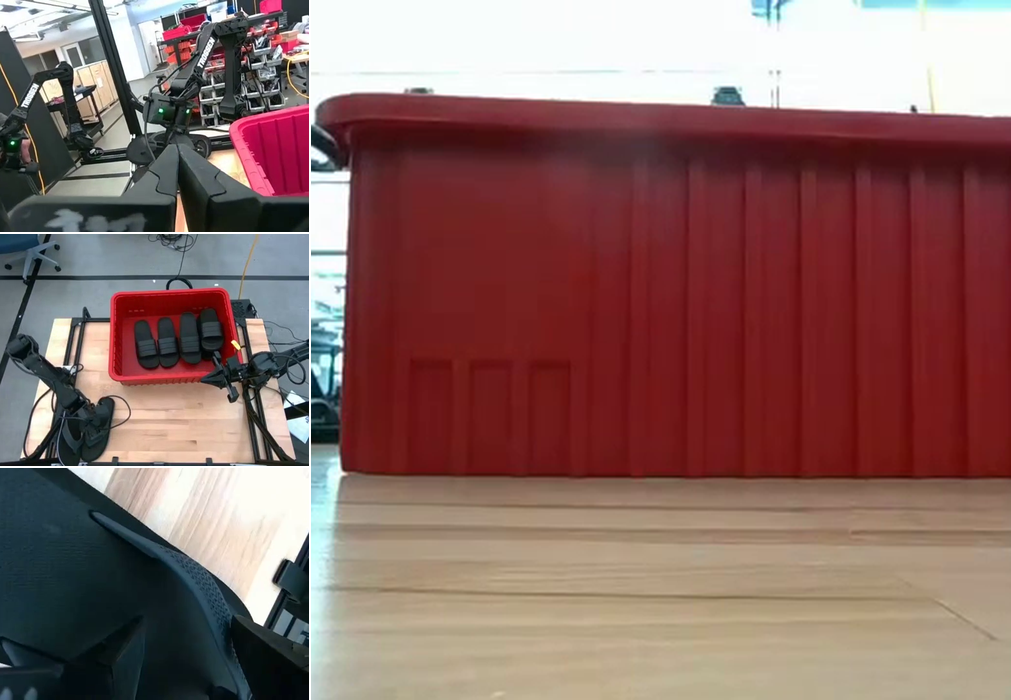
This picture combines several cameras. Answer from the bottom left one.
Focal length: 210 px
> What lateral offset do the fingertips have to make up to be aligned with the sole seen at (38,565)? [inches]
For the sole seen at (38,565): 2.9 in to the left.
